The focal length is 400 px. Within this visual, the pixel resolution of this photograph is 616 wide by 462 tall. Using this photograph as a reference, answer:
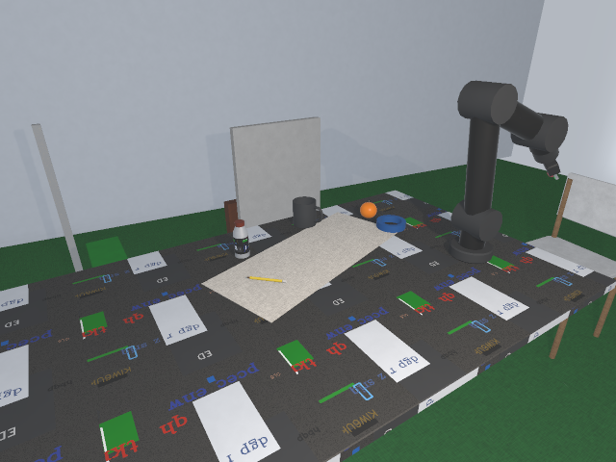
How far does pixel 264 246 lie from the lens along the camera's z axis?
1.334 meters

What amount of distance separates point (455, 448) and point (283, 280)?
1.154 m

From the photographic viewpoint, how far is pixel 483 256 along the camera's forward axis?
1.208 m

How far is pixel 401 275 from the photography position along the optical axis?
116.5 centimetres

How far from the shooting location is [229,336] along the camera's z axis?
934 millimetres

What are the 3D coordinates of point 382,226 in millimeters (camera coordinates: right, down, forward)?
(265, -15, 1425)

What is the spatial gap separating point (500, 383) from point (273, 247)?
142.5 centimetres

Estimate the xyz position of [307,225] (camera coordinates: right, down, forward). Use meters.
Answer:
(-0.002, -0.019, 1.455)

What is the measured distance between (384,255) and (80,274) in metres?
0.921

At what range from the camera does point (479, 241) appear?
1215 mm

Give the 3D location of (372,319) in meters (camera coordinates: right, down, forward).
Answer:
(0.157, 0.217, 0.987)

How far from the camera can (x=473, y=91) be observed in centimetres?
103.6

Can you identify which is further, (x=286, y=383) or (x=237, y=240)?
(x=237, y=240)

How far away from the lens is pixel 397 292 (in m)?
1.090

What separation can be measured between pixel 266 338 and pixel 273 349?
0.143 ft

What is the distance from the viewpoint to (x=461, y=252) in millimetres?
1223

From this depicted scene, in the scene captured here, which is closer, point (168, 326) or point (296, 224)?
point (168, 326)

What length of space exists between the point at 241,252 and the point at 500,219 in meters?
0.792

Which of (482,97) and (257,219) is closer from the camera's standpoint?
(482,97)

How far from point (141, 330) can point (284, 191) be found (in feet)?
6.786

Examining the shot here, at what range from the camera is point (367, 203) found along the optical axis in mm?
1518

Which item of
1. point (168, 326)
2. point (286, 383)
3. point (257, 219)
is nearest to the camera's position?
point (286, 383)

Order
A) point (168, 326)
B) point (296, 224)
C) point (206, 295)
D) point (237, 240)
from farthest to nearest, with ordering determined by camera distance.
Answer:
point (296, 224)
point (237, 240)
point (206, 295)
point (168, 326)
